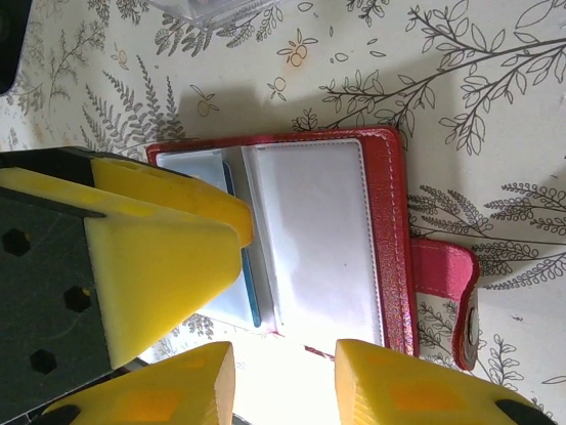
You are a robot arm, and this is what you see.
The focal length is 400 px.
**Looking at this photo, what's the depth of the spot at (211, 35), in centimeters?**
roughly 17.9 cm

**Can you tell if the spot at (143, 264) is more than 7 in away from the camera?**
nope

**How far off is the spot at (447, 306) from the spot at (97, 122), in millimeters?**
roughly 248 mm

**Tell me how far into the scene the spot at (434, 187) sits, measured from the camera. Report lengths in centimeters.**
roughly 13.4 cm

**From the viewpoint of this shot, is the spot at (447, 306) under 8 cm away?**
nope

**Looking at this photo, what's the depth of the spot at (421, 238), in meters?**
roughly 0.143 m

